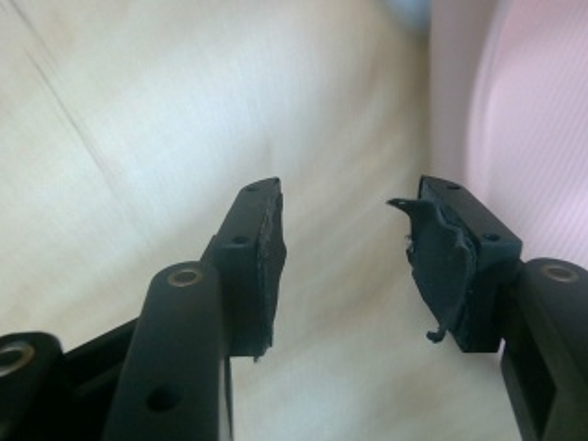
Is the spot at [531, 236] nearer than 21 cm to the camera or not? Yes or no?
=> yes
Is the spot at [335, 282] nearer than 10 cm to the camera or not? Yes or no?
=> no
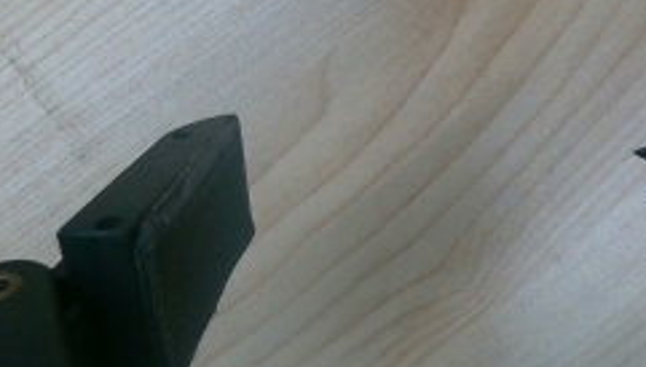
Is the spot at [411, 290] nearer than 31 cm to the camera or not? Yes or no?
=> yes
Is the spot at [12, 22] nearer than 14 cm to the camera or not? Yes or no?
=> no
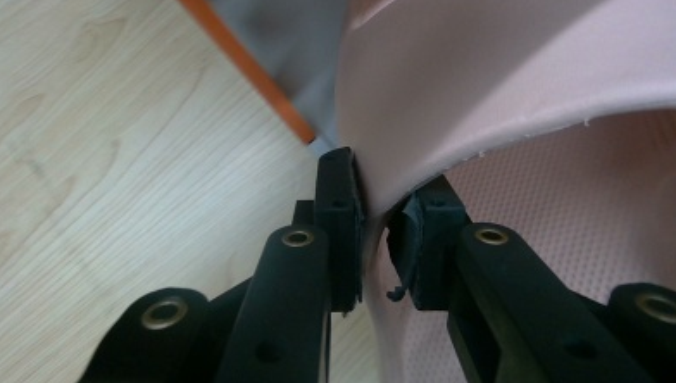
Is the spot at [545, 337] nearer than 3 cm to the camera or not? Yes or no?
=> no
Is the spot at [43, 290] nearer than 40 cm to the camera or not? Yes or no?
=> yes
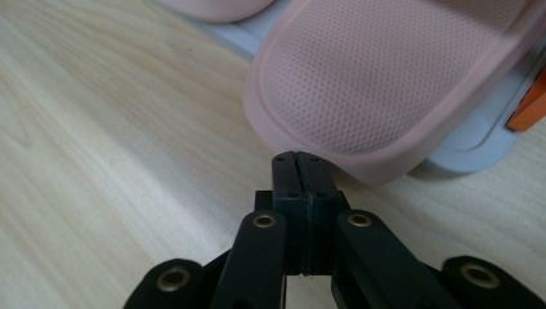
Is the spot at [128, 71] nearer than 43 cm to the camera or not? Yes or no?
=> yes
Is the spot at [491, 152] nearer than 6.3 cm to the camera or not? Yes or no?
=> no
